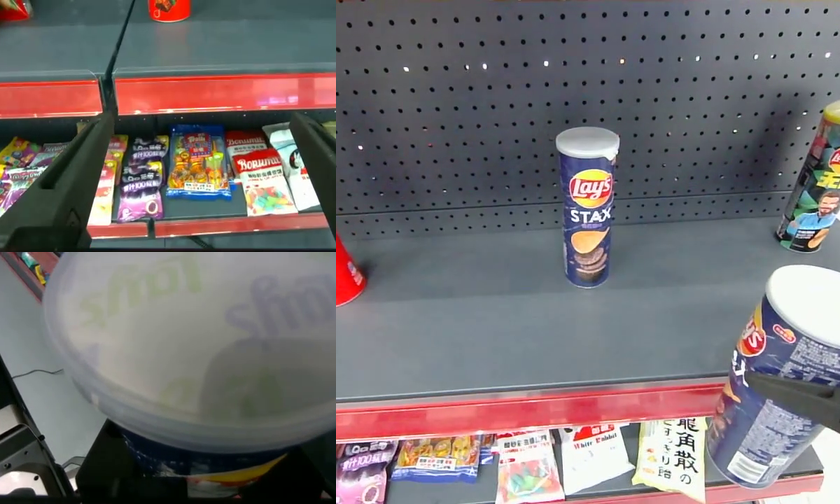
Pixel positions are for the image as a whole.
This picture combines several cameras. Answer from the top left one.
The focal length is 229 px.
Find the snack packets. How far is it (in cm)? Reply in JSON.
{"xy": [196, 164], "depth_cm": 61.1}
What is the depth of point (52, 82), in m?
0.25
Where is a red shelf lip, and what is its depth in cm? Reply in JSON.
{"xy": [242, 91], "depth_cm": 25.0}
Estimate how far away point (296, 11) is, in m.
0.37
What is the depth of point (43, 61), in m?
0.27
